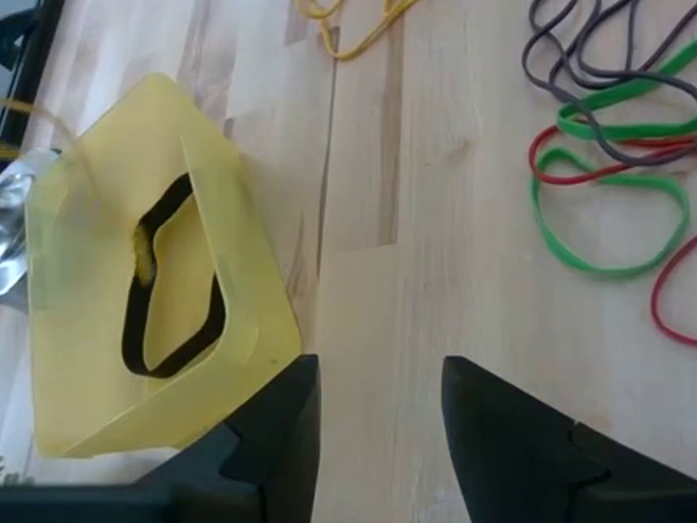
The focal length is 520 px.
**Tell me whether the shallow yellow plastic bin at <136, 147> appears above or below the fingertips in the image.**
above

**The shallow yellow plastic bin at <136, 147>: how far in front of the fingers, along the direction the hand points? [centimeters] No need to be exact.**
about 24 centimeters

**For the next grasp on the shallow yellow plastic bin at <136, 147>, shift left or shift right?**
left

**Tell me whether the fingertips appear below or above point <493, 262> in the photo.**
below

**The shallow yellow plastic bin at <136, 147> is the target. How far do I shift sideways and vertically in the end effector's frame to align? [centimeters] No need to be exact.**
14 centimeters left; 3 centimeters up

